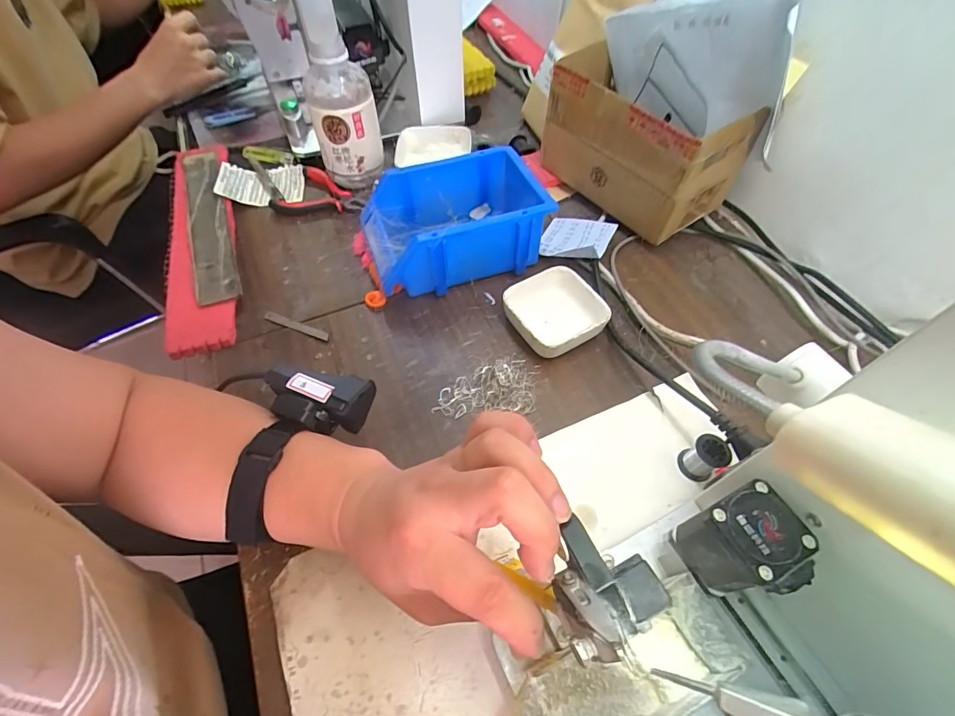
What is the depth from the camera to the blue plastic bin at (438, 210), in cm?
47.1
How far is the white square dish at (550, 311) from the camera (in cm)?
43.4
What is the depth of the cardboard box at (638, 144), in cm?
50.3
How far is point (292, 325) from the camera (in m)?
0.437
